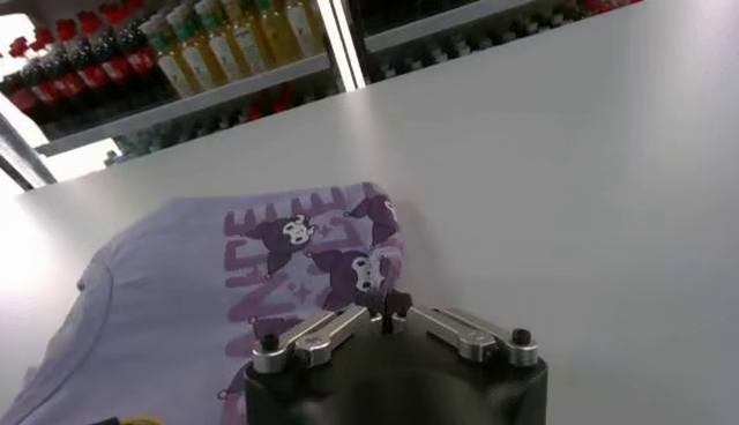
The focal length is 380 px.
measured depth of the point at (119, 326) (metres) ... 0.280
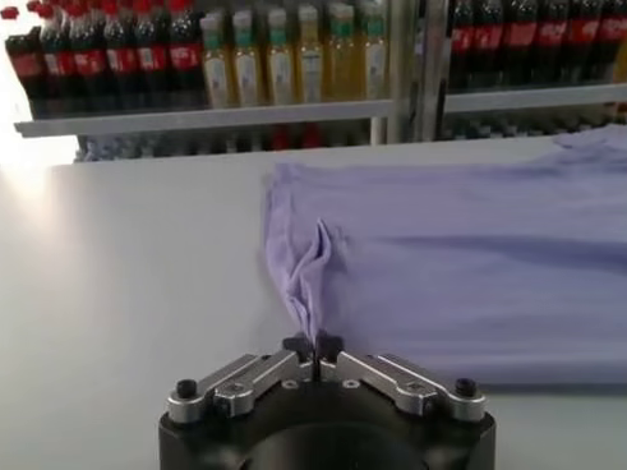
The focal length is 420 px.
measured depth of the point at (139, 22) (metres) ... 0.880
